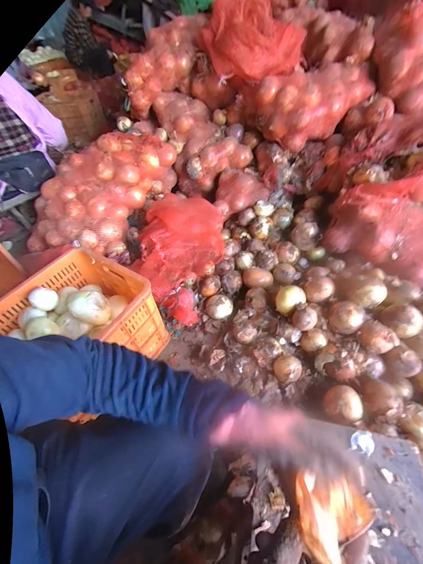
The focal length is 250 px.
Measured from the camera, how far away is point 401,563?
1.092 ft

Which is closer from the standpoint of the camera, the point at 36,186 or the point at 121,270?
the point at 121,270

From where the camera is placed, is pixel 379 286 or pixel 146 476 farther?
pixel 379 286

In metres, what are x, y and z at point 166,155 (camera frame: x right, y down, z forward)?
(-0.220, -0.625, 1.254)

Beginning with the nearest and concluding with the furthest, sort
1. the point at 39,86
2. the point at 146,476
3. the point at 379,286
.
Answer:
the point at 146,476
the point at 379,286
the point at 39,86

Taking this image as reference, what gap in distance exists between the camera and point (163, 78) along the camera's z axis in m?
1.260

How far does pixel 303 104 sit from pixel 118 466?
4.406 feet

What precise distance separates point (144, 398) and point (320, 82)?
4.568 ft

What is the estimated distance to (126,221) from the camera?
118.5cm

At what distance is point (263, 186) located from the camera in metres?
1.213

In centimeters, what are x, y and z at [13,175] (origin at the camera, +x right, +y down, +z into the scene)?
(-87.6, -47.1, 112.0)

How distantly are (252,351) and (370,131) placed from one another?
96.8 cm

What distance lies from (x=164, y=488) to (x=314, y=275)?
2.707 ft

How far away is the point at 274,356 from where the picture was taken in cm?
79.8

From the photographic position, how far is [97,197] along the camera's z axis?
1.100 meters

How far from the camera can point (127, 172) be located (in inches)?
44.40

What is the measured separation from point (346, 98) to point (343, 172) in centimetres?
35.5

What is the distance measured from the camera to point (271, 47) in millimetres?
1141

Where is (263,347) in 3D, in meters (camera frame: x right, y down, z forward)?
(0.168, 0.210, 0.816)

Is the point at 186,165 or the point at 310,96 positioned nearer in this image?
the point at 310,96

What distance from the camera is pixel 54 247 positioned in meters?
1.106

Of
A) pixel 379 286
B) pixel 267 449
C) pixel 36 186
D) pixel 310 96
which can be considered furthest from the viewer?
pixel 36 186

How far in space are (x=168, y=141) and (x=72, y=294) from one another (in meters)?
0.912
